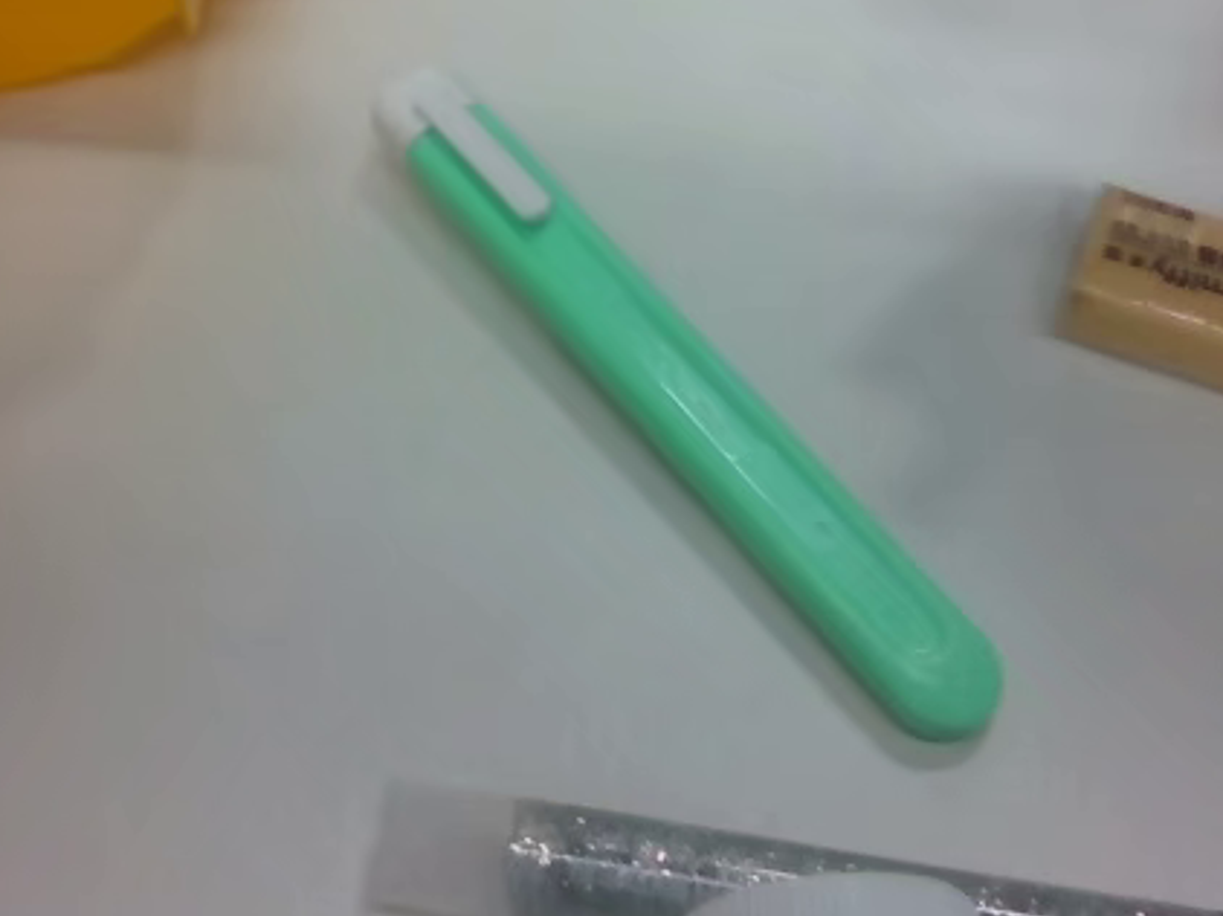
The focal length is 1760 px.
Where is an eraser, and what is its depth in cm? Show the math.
Position in the image: (1183, 291)
Opposite edges: (1170, 371), (1221, 217)
Span in pixels = √((1221 - 1170)² + (371 - 217)²) = 162 px
Actual span ≈ 2.4 cm
Depth = focal length · actual span / span in pixels = 1760 · 2.4 / 162 = 26.1 cm
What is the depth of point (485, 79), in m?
0.298
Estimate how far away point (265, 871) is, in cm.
22.5
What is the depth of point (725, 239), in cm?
27.7
